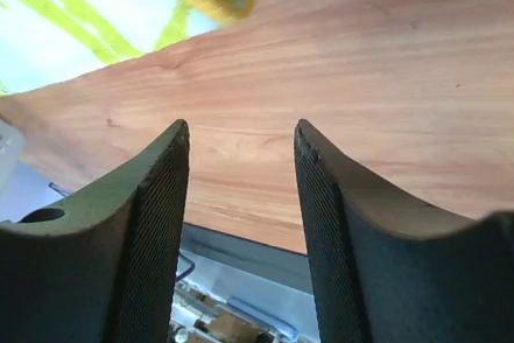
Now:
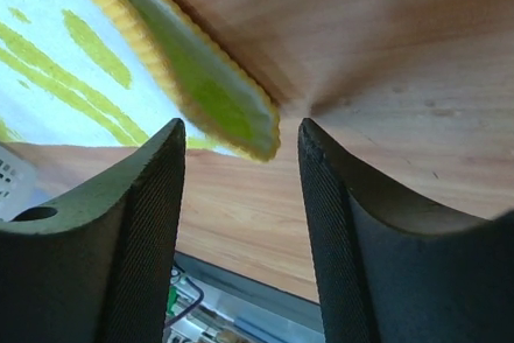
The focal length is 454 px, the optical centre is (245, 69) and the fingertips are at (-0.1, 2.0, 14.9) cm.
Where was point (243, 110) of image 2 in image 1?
out of view
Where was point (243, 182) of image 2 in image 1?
[225, 94]
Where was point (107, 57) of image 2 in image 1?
out of view
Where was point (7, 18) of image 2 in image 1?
out of view
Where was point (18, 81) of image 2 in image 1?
out of view
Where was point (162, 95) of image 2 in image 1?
out of view
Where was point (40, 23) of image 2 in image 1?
out of view
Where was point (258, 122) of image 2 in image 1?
out of view
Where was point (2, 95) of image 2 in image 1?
out of view
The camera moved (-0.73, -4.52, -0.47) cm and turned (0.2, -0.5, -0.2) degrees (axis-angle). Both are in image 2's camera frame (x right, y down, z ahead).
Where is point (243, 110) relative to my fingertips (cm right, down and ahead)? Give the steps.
In image 1: out of view, so can't triangulate
Depth: about 14.8 cm
Right of the camera = (x - centre x) * depth / focal length = (243 - 245) * 14.8 / 454 = -0.1 cm
Down from the camera = (y - centre y) * depth / focal length = (110 - 69) * 14.8 / 454 = 1.3 cm
From the fingertips = (right, down, depth) - fingertips = (-0.1, 1.3, 14.8) - (-0.1, 2.0, 14.9) = (0.0, -0.7, -0.1) cm
Between the fingers? yes
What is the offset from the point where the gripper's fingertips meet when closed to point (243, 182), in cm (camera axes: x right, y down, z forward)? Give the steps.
In image 1: (225, 94)
Lens distortion: small
Corrected for the turn = (225, 94) rotated by (-0.2, 0.5, 0.2) degrees = (229, 96)
Parallax in y = 96 - 182 = -86 px
Pixels from centre = 96 - 69 = 27 px
Depth = (focal length * move down - pixels from centre * move ahead) / parallax = (454 * (-4.52) - 27 * (-0.47)) / (-86) = (-2052.08 - (-12.69)) / (-86) = -2039.39 / (-86) = 23.7 cm
Right of the camera = (x - centre x) * depth / focal length = (243 - 245) * 23.7 / 454 = -0.1 cm
Down from the camera = (y - centre y) * depth / focal length = (182 - 69) * 23.7 / 454 = 5.9 cm
From the fingertips = (right, down, depth) - fingertips = (-0.1, 5.9, 23.7) - (-0.1, 2.0, 14.9) = (0.0, 3.9, 8.8) cm
Between the fingers? no
